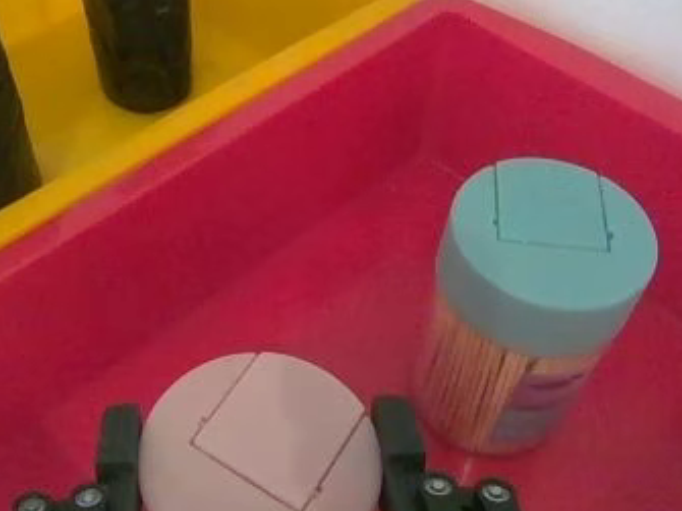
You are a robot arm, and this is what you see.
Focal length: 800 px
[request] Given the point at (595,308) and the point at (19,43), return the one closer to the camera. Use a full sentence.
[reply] Of the point at (595,308) and the point at (19,43), the one in front from the camera's view is the point at (595,308).
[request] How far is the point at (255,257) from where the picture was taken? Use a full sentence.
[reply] From the lens, the point at (255,257) is about 0.278 meters away.
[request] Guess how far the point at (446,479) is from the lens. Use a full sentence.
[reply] The point at (446,479) is at a depth of 0.151 meters.
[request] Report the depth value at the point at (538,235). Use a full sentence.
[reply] In this image, the depth of the point at (538,235) is roughly 0.198 meters.
